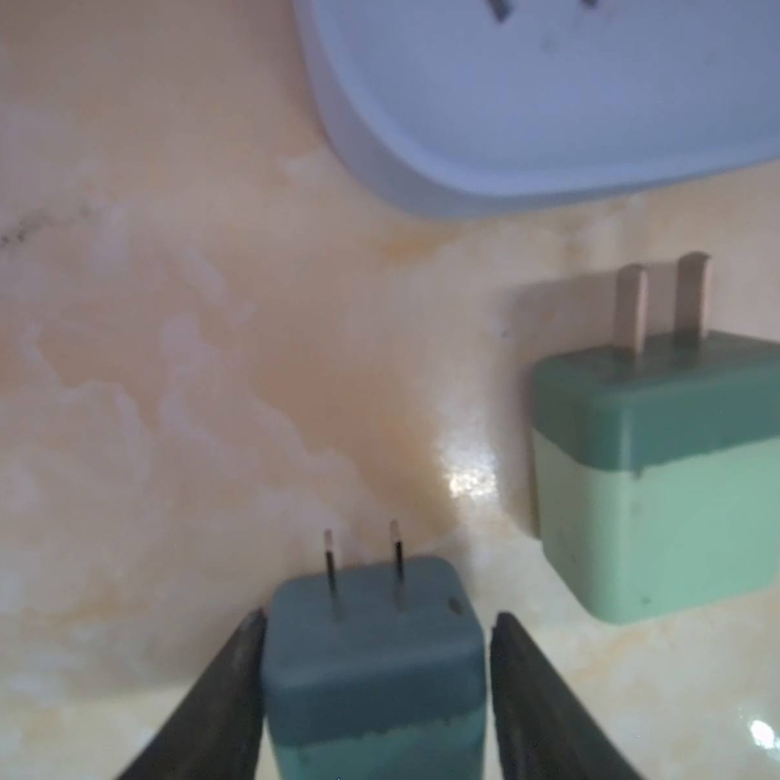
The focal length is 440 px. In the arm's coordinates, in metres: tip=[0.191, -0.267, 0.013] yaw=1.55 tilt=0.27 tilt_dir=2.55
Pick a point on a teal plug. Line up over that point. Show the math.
Teal plug: at (374, 675)
Going straight down, the gripper lands at: (372, 642)
Error right in the image ≈ -0.002 m
Error up in the image ≈ 0.009 m, after correcting for the viewing angle (in raw pixels, the point is below the landing spot)
Image right, in the arm's axes = (cos(yaw), sin(yaw)) = (cos(1.55), sin(1.55)) = (0.021, 1.000)
Image up, in the arm's axes = (-sin(yaw), cos(yaw)) = (-1.000, 0.021)
Move = error right × image right + error up × image up = -0.002 × (0.021, 1.000) + 0.009 × (-1.000, 0.021) = (-0.009, -0.002) m
Goal = tip + move = (0.191, -0.267) + (-0.009, -0.002) = (0.182, -0.269) m
Distance to move = √((-0.009)² + (-0.002)²) = 0.009 m
Already lined up (within 0.02 m)? 0.009 < 0.02, so yes
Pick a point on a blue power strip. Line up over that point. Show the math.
Blue power strip: at (613, 88)
Going straight down, the gripper lands at: (372, 642)
Error right in the image ≈ 0.027 m
Error up in the image ≈ 0.093 m
Image right, in the arm's axes = (cos(yaw), sin(yaw)) = (cos(1.55), sin(1.55)) = (0.021, 1.000)
Image up, in the arm's axes = (-sin(yaw), cos(yaw)) = (-1.000, 0.021)
Move = error right × image right + error up × image up = 0.027 × (0.021, 1.000) + 0.093 × (-1.000, 0.021) = (-0.092, 0.029) m
Goal = tip + move = (0.191, -0.267) + (-0.092, 0.029) = (0.099, -0.238) m
Distance to move = √((-0.092)² + 0.029²) = 0.096 m
Already lined up (within 0.02 m)? 0.096 ≥ 0.02, so no
